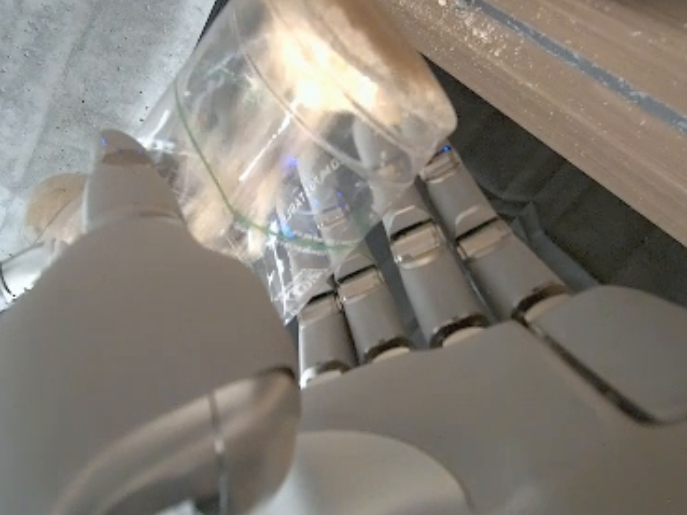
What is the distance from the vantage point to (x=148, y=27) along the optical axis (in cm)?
88.6

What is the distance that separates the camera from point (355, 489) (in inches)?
2.20

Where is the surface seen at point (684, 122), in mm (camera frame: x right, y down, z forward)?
(157, -58, 203)

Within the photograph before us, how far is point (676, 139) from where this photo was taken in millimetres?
224

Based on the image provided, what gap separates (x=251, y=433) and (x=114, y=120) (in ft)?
3.693

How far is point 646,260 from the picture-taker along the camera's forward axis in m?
0.428

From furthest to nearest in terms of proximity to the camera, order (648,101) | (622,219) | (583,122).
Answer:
(622,219) → (583,122) → (648,101)

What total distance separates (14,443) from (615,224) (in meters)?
0.510

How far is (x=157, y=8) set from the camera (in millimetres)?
872

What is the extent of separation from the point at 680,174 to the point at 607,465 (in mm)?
274

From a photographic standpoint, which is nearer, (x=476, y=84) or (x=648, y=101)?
(x=648, y=101)

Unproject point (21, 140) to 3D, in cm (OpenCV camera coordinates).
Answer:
(-72.0, -23.9, 87.6)

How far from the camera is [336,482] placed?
5.6cm

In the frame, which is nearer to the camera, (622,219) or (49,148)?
(622,219)

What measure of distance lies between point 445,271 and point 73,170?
115.0 cm

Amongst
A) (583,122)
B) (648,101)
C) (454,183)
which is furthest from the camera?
(583,122)

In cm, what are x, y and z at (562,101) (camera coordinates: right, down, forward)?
(15.8, -10.4, 31.1)

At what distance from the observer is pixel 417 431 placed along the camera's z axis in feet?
0.200

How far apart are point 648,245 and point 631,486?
0.457 metres

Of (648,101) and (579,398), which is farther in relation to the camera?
(648,101)

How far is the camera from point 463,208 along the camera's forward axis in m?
0.114

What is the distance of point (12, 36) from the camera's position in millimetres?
748
